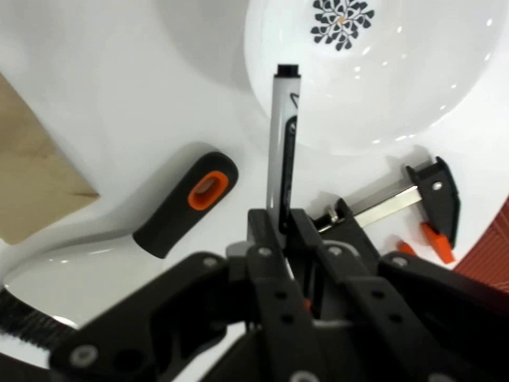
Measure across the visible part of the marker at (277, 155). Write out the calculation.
Real size: about 1.0 cm
Opposite edges: (268, 154), (294, 157)
Size in pixels = sqrt((294 - 268)^2 + (157 - 154)^2) = 26 px
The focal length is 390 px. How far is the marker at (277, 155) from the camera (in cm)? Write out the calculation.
Depth = focal length * real size / size in pixels = 390 * 1.0 / 26 = 15.0 cm
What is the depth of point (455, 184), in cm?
34.3
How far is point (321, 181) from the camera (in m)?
0.35
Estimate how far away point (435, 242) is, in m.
0.37
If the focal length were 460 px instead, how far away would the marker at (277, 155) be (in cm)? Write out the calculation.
Depth = focal length * real size / size in pixels = 460 * 1.0 / 26 = 17.7 cm
